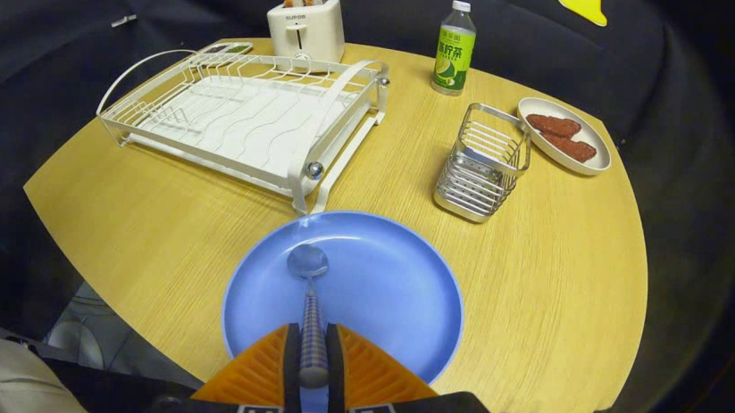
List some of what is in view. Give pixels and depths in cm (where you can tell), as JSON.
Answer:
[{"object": "spoon", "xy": [311, 302]}, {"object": "blue plate", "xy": [363, 284], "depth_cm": 25.6}]

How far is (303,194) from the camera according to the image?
0.834 ft

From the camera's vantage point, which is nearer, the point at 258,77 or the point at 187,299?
the point at 187,299

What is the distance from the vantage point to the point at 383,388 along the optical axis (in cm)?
8.3

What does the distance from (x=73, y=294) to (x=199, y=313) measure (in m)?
1.20

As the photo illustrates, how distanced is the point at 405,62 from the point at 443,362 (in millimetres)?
655

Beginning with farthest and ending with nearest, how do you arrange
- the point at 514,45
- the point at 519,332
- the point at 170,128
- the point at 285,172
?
the point at 514,45 > the point at 170,128 > the point at 285,172 > the point at 519,332

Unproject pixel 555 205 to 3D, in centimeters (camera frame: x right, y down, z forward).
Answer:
(25.6, -0.4, 33.5)

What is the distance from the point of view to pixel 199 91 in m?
0.47

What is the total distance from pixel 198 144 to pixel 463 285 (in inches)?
15.74

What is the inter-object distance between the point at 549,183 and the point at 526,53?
519 mm

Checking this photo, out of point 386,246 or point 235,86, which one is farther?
point 235,86

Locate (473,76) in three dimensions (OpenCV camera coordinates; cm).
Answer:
(25.8, -34.0, 58.2)

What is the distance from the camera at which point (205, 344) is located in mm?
208

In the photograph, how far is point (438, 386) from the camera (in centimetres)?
19.7

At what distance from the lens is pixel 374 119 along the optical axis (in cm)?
40.8

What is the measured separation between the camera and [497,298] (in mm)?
252

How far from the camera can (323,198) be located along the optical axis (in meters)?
0.31
